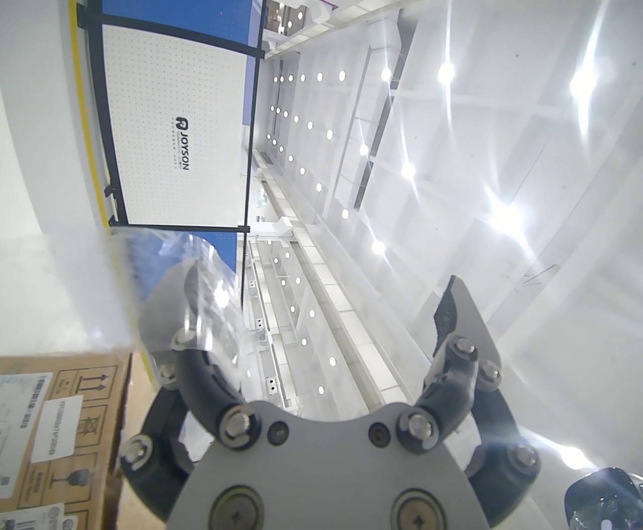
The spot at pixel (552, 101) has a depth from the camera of 361.6 centimeters.
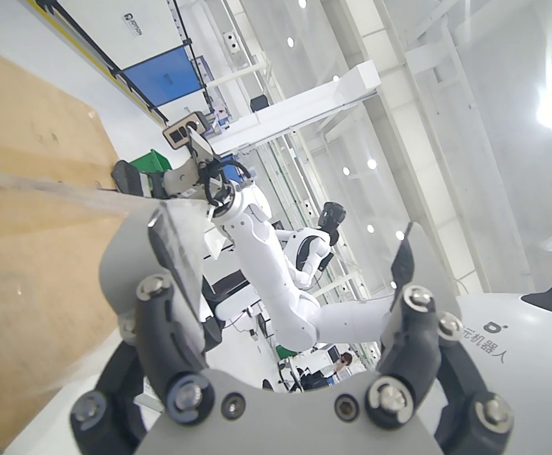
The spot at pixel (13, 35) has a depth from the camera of 163.1 centimeters.
